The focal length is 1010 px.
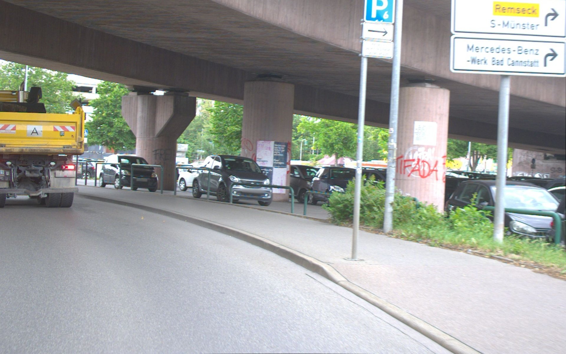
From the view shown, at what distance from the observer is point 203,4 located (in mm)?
26184

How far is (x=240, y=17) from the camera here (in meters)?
27.5

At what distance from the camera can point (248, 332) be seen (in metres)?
8.78

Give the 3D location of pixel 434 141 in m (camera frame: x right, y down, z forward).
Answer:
(5.29, -1.09, 34.94)

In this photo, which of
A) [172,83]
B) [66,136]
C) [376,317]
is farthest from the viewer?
[172,83]

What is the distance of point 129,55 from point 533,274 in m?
34.5

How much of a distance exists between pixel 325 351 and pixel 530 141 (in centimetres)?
5983

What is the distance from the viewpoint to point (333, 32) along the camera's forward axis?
29893 millimetres

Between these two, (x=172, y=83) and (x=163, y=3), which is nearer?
(x=163, y=3)

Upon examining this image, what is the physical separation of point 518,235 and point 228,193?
1600cm

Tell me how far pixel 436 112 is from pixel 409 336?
88.2 feet

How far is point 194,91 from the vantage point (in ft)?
160

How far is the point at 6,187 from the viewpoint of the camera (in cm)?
2615

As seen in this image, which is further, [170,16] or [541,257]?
[170,16]

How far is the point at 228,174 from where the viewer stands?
32.3 meters

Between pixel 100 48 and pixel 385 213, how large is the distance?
26.4 m

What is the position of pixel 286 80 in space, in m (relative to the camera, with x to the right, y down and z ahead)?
(0.23, -3.66, 39.92)

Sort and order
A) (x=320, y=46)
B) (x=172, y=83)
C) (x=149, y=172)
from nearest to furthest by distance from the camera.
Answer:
(x=320, y=46)
(x=149, y=172)
(x=172, y=83)

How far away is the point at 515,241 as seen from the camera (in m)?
15.8

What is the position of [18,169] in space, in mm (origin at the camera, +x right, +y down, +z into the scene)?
(-6895, -114, 26501)

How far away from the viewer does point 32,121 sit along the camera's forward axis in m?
25.9

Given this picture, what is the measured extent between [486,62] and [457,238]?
114 inches
